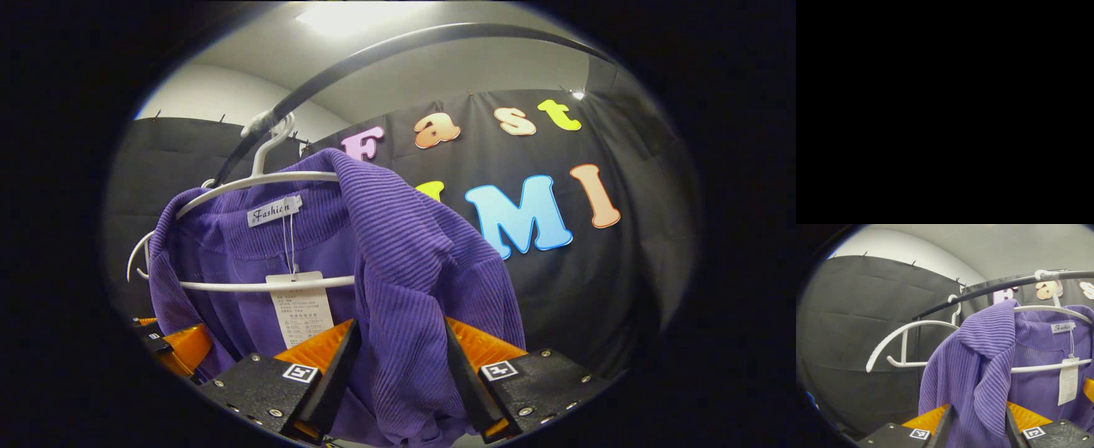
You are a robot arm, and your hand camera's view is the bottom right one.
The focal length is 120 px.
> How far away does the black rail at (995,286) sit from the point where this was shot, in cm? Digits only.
22.8
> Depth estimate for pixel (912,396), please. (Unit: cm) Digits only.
85.1
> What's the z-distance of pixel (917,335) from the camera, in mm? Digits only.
487
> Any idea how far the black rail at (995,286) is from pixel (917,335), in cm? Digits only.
36.0
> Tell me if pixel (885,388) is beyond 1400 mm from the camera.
No
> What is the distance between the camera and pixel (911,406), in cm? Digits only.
81.3
